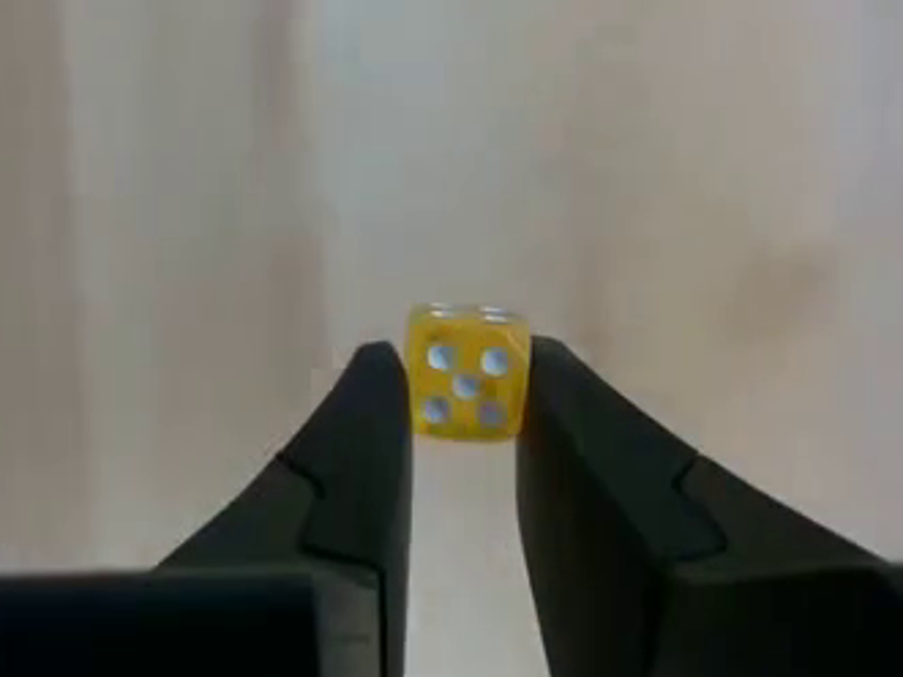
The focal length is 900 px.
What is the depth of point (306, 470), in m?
0.073
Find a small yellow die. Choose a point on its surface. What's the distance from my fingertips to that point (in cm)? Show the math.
Where the fingertips would meet: pixel (483, 399), depth ≈ 10.9 cm
Small yellow die: pixel (467, 372), depth ≈ 10.1 cm
Ahead = object depth - fingertip depth = 10.1 - 10.9 = -0.8 cm
Right of the fingertips ≈ -0.3 cm
Down from the fingertips ≈ -0.4 cm
Total distance = sqrt(ahead^2 + right^2 + down^2) = sqrt((-0.8)^2 + (-0.3)^2 + (-0.4)^2) = 0.9 cm
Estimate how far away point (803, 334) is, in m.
0.156
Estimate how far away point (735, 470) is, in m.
0.156
